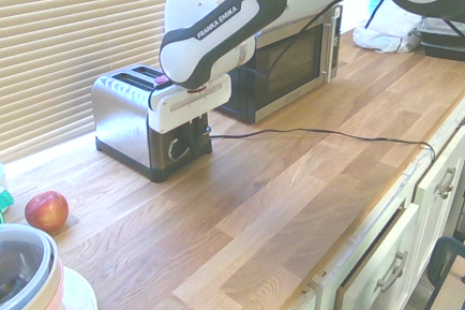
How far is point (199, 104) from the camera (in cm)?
88.0
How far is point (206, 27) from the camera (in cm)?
62.8
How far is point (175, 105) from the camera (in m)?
0.833
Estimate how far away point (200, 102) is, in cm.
88.0
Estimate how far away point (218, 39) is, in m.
0.625
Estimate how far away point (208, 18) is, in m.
0.623
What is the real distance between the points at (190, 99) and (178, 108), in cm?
3.4
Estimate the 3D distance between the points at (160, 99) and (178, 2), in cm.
17.8
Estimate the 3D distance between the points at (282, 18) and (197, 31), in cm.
13.0
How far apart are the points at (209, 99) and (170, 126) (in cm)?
10.6
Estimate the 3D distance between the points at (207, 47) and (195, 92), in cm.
21.5
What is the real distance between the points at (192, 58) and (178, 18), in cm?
13.6
